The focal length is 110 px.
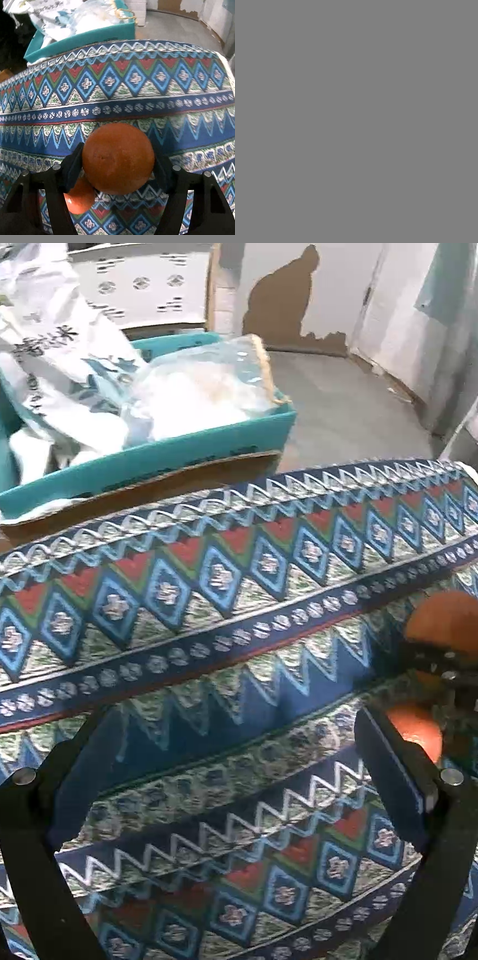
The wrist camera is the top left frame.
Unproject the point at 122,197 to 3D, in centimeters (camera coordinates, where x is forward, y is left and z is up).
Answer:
(11.9, -0.7, -10.0)

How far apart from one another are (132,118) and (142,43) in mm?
122

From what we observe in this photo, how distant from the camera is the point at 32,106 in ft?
0.535

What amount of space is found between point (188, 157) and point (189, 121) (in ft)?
0.159

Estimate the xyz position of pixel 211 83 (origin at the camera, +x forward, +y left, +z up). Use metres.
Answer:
(0.130, -0.149, 0.052)

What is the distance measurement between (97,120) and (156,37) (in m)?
0.866

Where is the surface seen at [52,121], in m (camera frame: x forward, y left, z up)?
(0.156, 0.099, -0.006)

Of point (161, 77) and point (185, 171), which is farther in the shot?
point (161, 77)

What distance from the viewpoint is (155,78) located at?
0.486 feet

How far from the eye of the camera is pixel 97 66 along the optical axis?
0.512ft

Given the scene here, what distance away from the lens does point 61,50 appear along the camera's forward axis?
0.839 ft

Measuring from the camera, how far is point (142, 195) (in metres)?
0.117

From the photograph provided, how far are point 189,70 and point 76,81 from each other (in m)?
0.173

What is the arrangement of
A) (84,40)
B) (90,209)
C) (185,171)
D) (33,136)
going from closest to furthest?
(185,171) → (90,209) → (33,136) → (84,40)

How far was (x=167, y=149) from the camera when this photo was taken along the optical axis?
129 mm

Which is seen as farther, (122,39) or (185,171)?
(122,39)

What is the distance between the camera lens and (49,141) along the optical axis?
0.150 m

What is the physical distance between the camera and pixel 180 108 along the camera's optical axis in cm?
13.8

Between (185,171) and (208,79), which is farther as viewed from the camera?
(208,79)

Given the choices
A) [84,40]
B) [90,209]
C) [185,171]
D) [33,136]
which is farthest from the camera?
[84,40]

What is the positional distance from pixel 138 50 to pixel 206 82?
11.9 cm

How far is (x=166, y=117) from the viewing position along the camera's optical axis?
139 millimetres

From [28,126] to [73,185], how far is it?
0.155 meters
